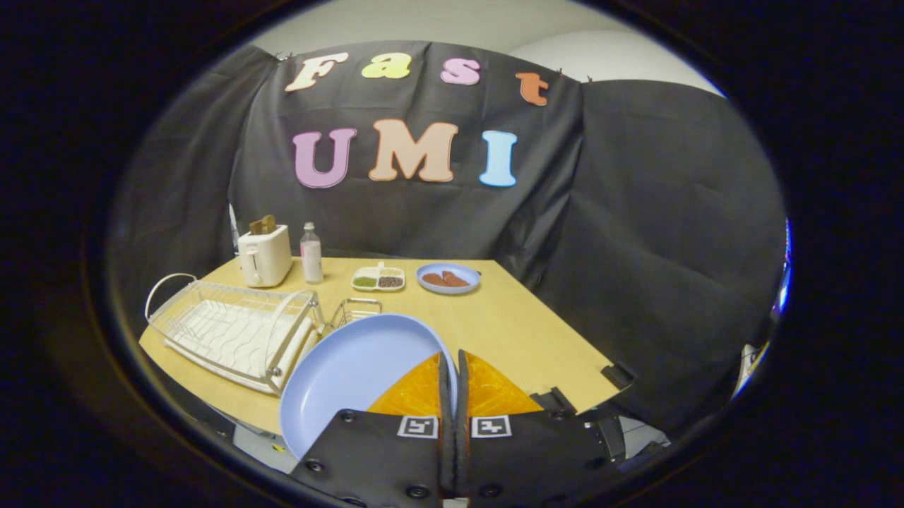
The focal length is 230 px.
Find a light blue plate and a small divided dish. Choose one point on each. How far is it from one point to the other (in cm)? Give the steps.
Light blue plate: pixel (466, 274), depth ≈ 81.1 cm
Small divided dish: pixel (381, 277), depth ≈ 71.8 cm
Offset across the image ≈ 27.6 cm
Depth offset = 81.1 - 71.8 = 9.3 cm
Total distance = sqrt(offset across the image^2 + depth offset^2) = sqrt(27.6^2 + 9.3^2) = 29.1 cm
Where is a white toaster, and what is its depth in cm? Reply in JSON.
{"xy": [265, 252], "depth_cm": 50.1}
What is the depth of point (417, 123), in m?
0.830
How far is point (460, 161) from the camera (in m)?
0.925
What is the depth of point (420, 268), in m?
0.785
